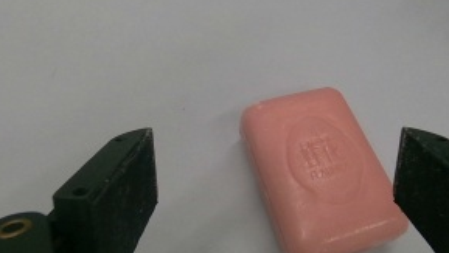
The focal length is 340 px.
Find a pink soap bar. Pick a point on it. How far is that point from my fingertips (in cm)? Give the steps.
Where the fingertips would meet: at (271, 148), depth ≈ 11.2 cm
Pink soap bar: at (336, 213), depth ≈ 13.2 cm
Forward = object depth - fingertip depth = 13.2 - 11.2 = 2.0 cm
Right of the fingertips ≈ 2.7 cm
Down from the fingertips ≈ 2.7 cm
Straight-line distance = √(forward² + right² + down²) = √(2.0² + 2.7² + 2.7²) = 4.3 cm
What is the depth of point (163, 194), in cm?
16.1
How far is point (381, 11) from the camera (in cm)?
24.2
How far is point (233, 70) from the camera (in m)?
0.205
